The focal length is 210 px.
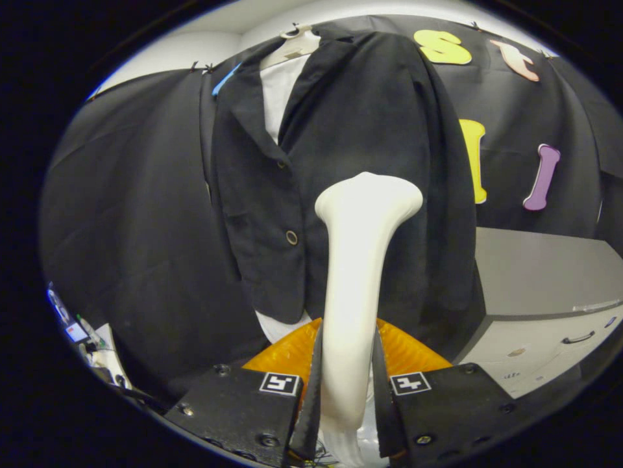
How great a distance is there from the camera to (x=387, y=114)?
8.16 inches

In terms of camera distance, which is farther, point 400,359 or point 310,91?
point 310,91

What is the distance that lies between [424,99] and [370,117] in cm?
8.7

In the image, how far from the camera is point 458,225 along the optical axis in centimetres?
20.9

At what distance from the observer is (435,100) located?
18.2 centimetres

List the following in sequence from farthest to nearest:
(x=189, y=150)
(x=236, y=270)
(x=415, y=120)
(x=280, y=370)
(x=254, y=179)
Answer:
1. (x=189, y=150)
2. (x=236, y=270)
3. (x=254, y=179)
4. (x=415, y=120)
5. (x=280, y=370)

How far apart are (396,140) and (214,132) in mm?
330

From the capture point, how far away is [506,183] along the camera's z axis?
42.7cm

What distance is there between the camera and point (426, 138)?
0.684 feet

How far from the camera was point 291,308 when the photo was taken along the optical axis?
13.72 inches

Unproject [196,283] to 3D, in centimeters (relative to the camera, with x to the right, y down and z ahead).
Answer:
(-60.5, 28.1, 93.2)

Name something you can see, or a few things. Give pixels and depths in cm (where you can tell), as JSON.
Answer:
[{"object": "garment steamer", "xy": [360, 260]}, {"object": "hanger", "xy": [293, 43]}, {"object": "black jacket", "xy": [344, 129], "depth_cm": 23.0}, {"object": "white shirt", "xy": [279, 90], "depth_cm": 25.7}, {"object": "grey cabinet", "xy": [552, 292]}]

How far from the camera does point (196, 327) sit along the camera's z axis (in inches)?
35.92

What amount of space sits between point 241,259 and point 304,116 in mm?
299

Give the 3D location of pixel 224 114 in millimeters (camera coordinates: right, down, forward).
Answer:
(-168, -239, 288)

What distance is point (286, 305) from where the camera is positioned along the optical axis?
35.5 cm

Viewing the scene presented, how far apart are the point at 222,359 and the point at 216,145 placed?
4.412ft
